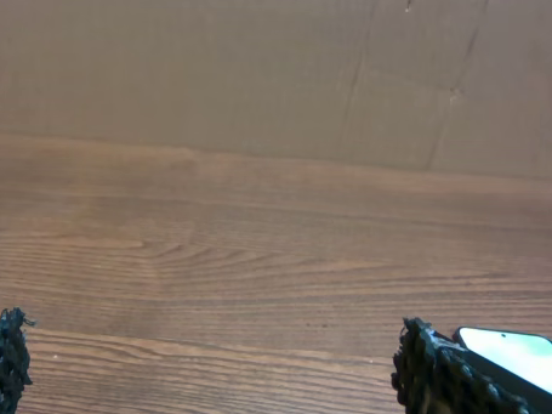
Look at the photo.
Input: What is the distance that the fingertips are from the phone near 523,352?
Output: 32.6 centimetres in a straight line.
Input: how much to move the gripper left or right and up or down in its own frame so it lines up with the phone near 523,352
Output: Move 23.8 centimetres to the right and 16.5 centimetres down.
